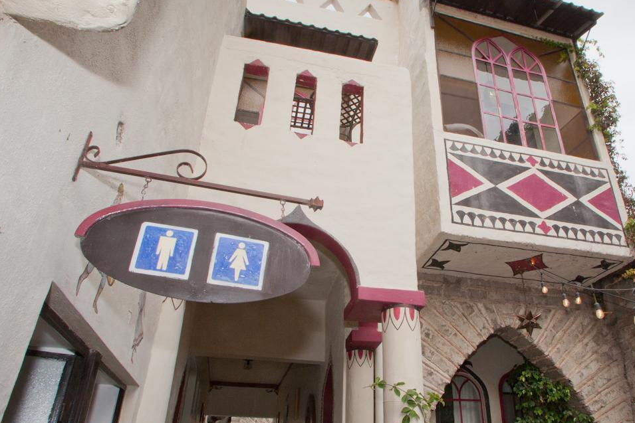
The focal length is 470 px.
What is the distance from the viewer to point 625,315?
6170 mm

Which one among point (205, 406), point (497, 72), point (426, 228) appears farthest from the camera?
point (205, 406)

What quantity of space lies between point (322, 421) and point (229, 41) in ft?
14.4

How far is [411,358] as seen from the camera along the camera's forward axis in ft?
11.7

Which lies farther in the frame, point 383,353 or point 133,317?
point 383,353

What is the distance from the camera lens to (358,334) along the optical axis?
4.21 m

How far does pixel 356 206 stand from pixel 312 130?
0.86 m

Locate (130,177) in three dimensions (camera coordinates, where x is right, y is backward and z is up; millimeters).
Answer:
(-986, -2711, 174)

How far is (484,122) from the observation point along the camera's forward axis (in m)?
6.43

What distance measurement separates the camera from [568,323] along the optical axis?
6.30 meters

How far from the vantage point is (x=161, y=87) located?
121 inches

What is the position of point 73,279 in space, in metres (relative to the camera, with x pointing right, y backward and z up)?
(-0.97, -2.03, -0.28)

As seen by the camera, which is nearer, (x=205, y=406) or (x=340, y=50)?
(x=340, y=50)

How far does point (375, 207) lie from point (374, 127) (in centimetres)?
90

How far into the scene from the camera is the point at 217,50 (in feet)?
15.5

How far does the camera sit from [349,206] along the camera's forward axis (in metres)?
4.11

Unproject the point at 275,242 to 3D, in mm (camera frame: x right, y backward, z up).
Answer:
(-167, -2016, -134)

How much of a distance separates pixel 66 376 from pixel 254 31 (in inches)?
206

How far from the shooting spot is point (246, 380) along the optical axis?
9.35 meters

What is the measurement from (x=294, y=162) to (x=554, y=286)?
455cm

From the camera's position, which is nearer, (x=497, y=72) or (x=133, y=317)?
(x=133, y=317)

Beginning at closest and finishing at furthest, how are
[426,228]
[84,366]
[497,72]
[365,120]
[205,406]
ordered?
1. [84,366]
2. [365,120]
3. [426,228]
4. [497,72]
5. [205,406]

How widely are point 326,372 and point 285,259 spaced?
411 centimetres
